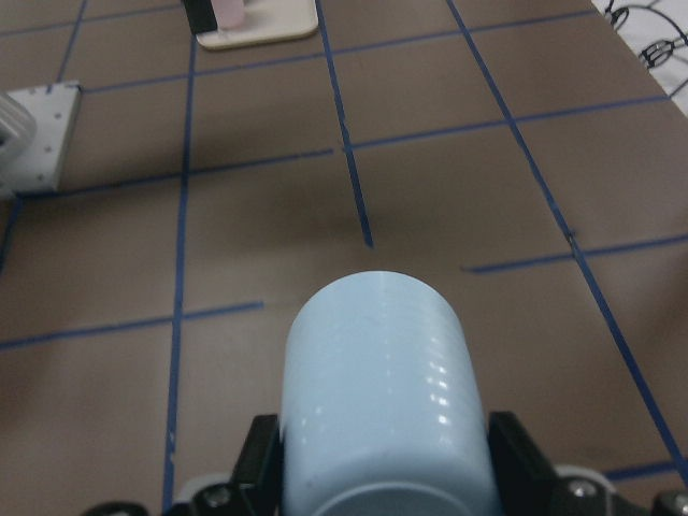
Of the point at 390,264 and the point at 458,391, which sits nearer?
the point at 458,391

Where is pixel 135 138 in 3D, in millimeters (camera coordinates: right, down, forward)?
(-324, -185, 771)

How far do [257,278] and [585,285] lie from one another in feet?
1.25

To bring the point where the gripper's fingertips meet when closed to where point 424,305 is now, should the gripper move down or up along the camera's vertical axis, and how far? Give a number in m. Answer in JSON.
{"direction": "up", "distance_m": 0.040}

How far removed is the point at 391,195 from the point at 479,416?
524 millimetres

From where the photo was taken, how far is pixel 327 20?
91.0cm

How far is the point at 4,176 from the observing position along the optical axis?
73.2cm

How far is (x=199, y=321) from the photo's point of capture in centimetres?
58.3

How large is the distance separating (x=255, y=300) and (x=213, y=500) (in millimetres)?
493

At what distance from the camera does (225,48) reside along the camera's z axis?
2.910 ft

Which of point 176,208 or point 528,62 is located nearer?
point 176,208

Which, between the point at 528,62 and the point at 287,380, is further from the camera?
the point at 528,62

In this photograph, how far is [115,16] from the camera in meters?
0.98

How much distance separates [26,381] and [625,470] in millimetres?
627

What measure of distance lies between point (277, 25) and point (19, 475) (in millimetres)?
790

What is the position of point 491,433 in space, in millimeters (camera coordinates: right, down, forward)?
(43, 52, 147)

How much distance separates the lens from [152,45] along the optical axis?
911 mm

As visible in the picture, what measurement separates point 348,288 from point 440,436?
7.5cm

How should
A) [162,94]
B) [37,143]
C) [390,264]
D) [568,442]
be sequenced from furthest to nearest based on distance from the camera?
[162,94], [37,143], [390,264], [568,442]

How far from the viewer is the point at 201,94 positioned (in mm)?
820

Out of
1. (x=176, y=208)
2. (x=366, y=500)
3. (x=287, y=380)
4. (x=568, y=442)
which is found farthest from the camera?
(x=176, y=208)

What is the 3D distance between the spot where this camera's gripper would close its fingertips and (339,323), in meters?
0.04

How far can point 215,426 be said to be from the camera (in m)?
0.51

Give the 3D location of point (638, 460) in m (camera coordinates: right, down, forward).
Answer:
(0.272, 0.189, 0.463)

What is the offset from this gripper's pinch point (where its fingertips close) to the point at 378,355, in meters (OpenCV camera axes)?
(-0.001, -0.026, 0.003)

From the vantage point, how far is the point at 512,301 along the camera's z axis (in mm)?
564

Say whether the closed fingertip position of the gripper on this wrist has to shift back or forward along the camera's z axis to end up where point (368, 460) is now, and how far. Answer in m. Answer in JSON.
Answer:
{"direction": "back", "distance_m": 0.028}
